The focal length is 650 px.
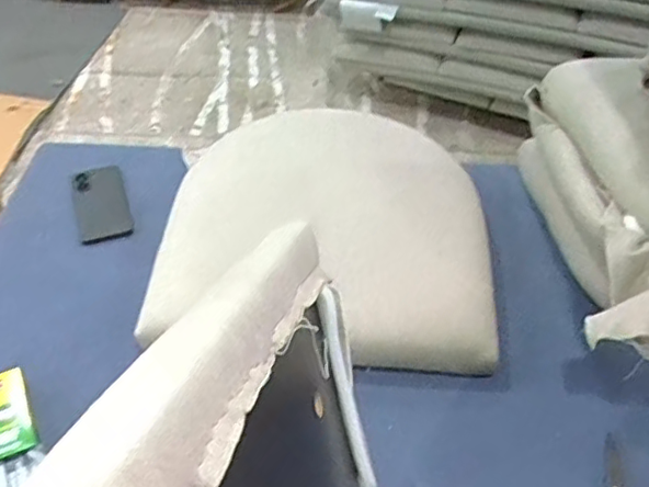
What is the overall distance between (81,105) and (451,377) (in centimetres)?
204.6

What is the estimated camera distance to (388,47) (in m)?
2.240

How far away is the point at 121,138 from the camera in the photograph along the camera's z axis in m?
2.281

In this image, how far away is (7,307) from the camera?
2.896ft

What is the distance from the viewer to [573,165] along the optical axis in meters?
0.918

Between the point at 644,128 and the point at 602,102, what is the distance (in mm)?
64

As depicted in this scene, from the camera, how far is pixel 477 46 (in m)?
2.002

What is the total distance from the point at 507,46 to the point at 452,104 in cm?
47.8

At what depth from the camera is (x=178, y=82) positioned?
8.262ft

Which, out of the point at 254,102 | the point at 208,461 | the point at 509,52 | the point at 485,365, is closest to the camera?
the point at 208,461

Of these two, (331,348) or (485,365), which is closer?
(331,348)

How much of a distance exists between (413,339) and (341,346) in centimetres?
29.0

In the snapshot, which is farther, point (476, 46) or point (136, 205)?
point (476, 46)

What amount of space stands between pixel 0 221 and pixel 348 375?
0.708 m

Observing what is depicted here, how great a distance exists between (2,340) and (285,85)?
6.310 feet

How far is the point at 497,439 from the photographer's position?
75.6 cm

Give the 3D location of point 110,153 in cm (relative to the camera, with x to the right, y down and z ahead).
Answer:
(-35.7, -15.1, 108.5)

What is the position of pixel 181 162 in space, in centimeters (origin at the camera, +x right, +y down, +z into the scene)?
(-23.5, -13.3, 107.1)

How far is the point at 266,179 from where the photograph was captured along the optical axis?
0.922 metres

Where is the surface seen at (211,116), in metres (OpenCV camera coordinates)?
(-0.420, -0.468, 2.408)

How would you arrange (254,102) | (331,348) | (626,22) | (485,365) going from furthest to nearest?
(254,102), (626,22), (485,365), (331,348)

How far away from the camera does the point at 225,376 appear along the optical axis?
0.329m

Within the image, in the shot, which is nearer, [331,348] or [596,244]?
[331,348]
